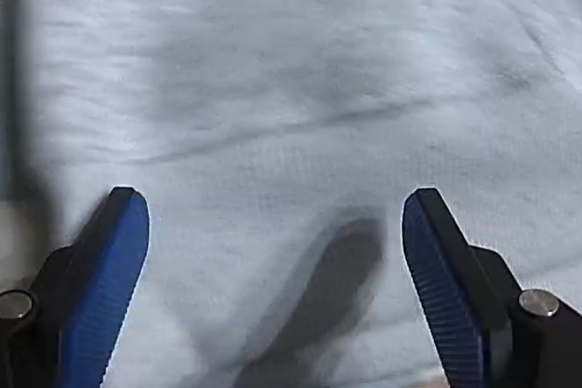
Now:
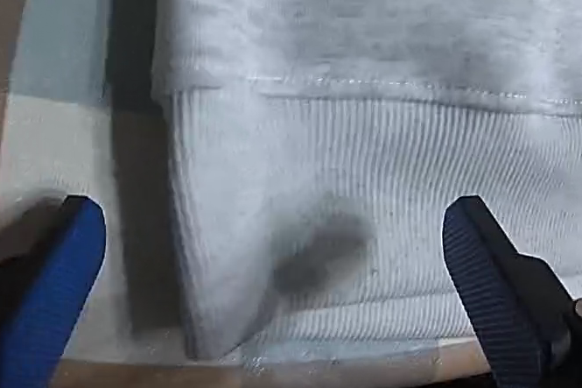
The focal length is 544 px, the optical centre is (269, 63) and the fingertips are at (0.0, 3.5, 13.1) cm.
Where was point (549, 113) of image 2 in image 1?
[463, 96]
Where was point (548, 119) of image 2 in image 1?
[464, 103]
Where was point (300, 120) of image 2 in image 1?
[177, 178]
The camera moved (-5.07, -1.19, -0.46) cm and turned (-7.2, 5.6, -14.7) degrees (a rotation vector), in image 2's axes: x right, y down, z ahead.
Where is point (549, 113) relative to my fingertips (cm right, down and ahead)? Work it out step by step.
Same point in image 1: (463, 96)
Lens distortion: too large to triangulate
Depth ~ 16.9 cm
Right of the camera ~ 9.6 cm
Down from the camera ~ 1.7 cm
Offset = (right, down, depth) - fingertips = (9.6, 1.7, 16.9) - (0.0, 3.5, 13.1) = (9.6, -1.8, 3.8) cm
Is that point where the fingertips would close? no
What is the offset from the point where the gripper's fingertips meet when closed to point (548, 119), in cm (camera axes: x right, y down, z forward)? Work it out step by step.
Same point in image 1: (464, 103)
Lens distortion: too large to triangulate
Depth ~ 16.8 cm
Right of the camera ~ 9.5 cm
Down from the camera ~ 1.9 cm
Offset = (right, down, depth) - fingertips = (9.5, 1.9, 16.8) - (0.0, 3.5, 13.1) = (9.5, -1.6, 3.7) cm
Is that point where the fingertips would close? no
